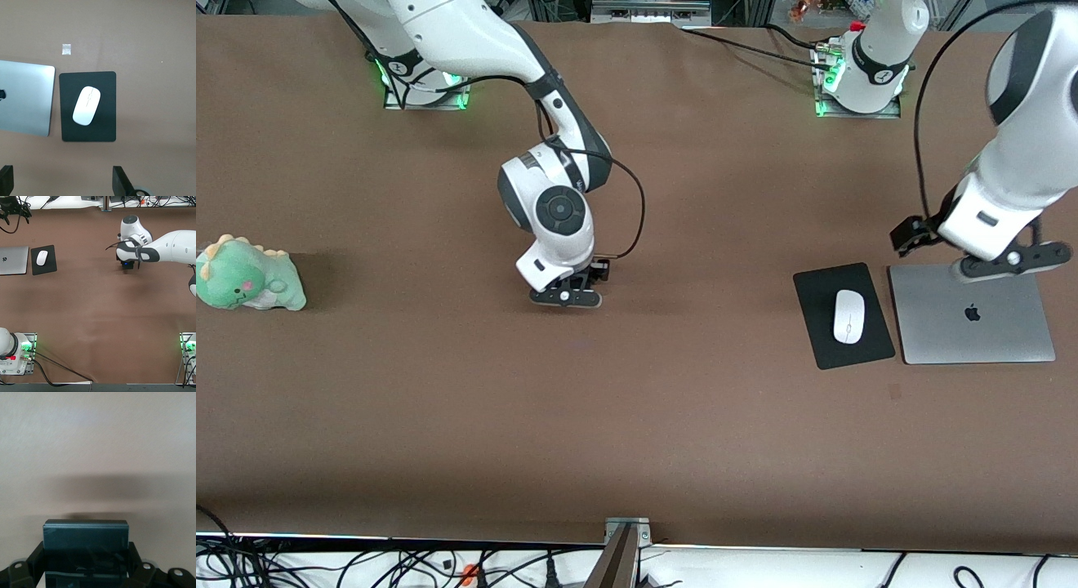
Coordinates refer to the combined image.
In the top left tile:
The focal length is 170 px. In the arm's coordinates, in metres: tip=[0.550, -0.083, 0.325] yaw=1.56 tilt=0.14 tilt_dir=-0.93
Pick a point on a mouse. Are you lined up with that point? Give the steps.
Mouse: at (86, 106)
Where the gripper would land: (83, 107)
Gap right in the image ≈ 0.010 m
Gap up in the image ≈ 0.004 m
Image right, in the arm's axes = (cos(yaw), sin(yaw)) = (cos(1.56), sin(1.56)) = (0.011, 1.000)
Image up, in the arm's axes = (-sin(yaw), cos(yaw)) = (-1.000, 0.011)
Move = gap right × image right + gap up × image up = 0.010 × (0.011, 1.000) + 0.004 × (-1.000, 0.011) = (-0.004, 0.010) m
New position = tip + move = (0.550, -0.083) + (-0.004, 0.010) = (0.546, -0.073) m
Length of the move = √((-0.004)² + 0.010²) = 0.011 m
Lined up (within 0.02 m)? 0.011 < 0.02, so yes
